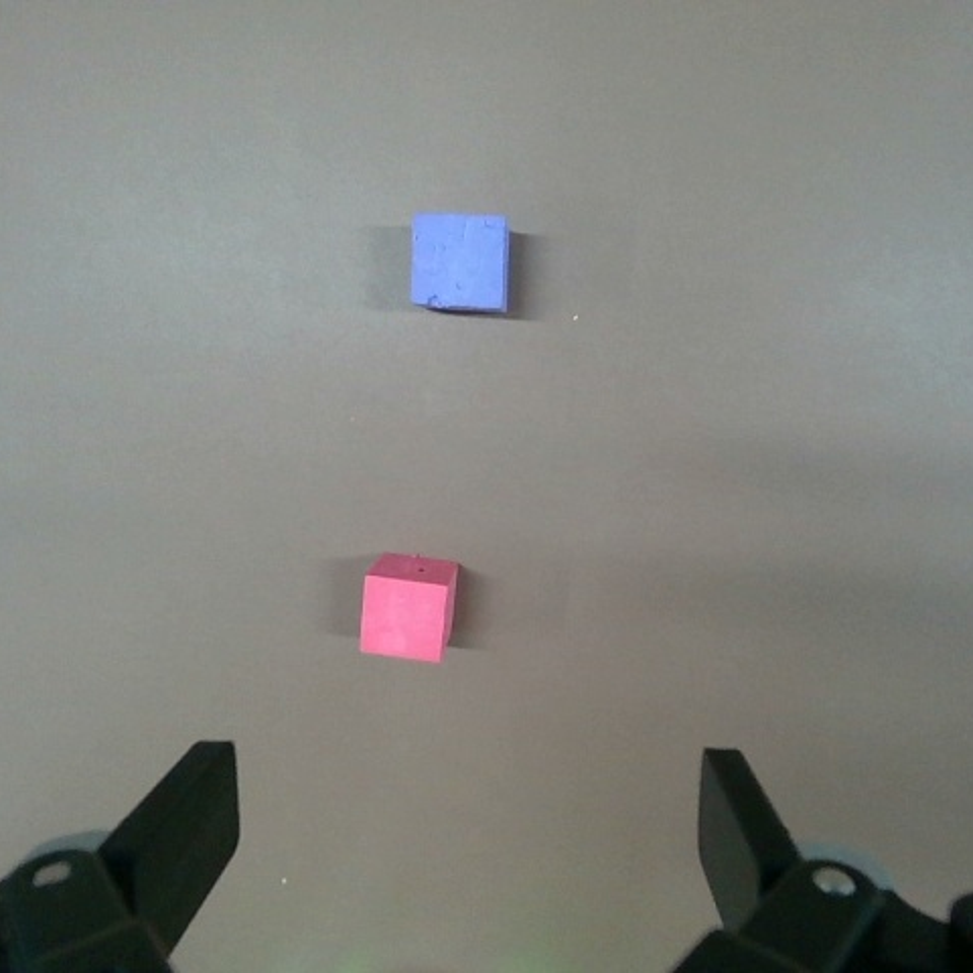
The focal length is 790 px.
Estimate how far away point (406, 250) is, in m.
0.570
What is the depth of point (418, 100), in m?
0.551
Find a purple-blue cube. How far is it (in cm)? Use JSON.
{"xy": [463, 262], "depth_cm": 51.6}
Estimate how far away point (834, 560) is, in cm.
59.9
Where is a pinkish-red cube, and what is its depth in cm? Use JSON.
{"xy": [408, 605], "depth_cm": 56.1}
